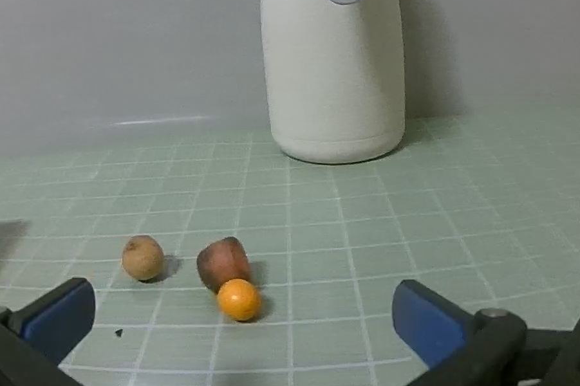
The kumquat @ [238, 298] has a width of 24 mm.
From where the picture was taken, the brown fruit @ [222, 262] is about 251 mm away.
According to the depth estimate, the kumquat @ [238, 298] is 235 mm from the camera.
